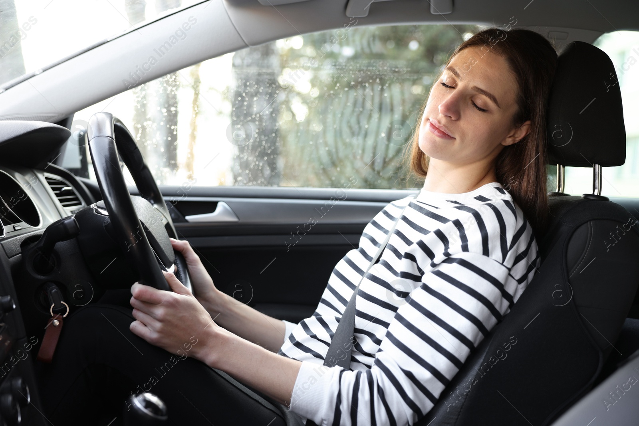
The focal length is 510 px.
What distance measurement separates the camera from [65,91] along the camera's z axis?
50.5 inches

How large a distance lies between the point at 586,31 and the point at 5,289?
1.61 meters

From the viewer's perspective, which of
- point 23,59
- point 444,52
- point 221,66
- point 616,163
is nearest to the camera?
point 616,163

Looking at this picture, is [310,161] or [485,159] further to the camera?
[310,161]

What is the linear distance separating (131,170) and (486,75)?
829mm

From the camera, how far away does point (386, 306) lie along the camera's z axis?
0.97 metres

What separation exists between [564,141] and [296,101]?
5.72 ft

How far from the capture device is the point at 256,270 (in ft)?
5.95

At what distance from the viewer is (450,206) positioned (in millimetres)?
1028

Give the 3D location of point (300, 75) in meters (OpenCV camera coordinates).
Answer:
(-0.09, -0.68, 2.52)

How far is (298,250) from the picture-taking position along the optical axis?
1823mm

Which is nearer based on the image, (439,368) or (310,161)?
(439,368)

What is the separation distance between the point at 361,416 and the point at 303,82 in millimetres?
1956

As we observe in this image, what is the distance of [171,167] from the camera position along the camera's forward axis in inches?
88.3

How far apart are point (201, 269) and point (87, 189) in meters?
0.60

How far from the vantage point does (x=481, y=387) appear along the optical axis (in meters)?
0.82

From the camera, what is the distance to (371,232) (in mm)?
1194

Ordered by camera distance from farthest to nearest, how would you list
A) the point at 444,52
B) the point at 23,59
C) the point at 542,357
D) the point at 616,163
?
the point at 444,52
the point at 23,59
the point at 616,163
the point at 542,357

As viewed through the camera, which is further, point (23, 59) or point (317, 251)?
point (317, 251)

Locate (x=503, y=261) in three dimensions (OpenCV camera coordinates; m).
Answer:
(0.31, 0.08, 0.87)

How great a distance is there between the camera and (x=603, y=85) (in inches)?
38.5

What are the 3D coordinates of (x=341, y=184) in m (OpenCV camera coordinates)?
(0.09, -0.12, 2.18)

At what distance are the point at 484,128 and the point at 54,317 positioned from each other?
90 cm
